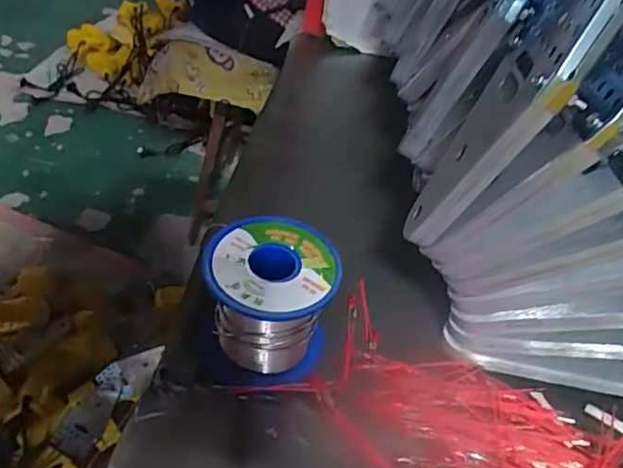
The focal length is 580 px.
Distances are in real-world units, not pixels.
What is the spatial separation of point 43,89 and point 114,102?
0.26 m

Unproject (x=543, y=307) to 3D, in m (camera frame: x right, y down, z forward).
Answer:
(0.116, 0.036, 0.288)

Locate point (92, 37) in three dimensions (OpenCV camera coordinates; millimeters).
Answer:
(-849, -762, 2238)

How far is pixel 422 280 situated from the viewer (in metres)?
0.38

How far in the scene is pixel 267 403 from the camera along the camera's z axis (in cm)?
29.0

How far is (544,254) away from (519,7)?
0.12 meters

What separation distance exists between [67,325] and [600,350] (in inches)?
38.13

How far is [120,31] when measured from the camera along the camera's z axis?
7.174ft

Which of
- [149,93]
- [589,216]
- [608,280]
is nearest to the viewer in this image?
[589,216]

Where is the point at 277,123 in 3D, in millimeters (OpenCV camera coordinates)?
(-31, -100, 525)

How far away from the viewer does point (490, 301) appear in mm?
294

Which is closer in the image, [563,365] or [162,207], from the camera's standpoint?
[563,365]

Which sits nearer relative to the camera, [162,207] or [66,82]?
[162,207]

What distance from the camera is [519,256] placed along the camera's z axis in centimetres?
26.8

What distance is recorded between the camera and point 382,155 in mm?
455

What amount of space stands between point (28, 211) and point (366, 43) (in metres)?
1.24

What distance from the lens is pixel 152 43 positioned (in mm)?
2007

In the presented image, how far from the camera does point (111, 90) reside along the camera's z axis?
199.0cm

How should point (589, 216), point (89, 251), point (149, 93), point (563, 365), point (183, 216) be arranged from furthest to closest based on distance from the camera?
point (183, 216) > point (89, 251) > point (149, 93) > point (563, 365) > point (589, 216)

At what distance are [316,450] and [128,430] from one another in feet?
0.29

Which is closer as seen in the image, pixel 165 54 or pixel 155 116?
pixel 165 54

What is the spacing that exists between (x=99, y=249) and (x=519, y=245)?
126.3cm

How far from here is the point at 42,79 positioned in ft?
6.63
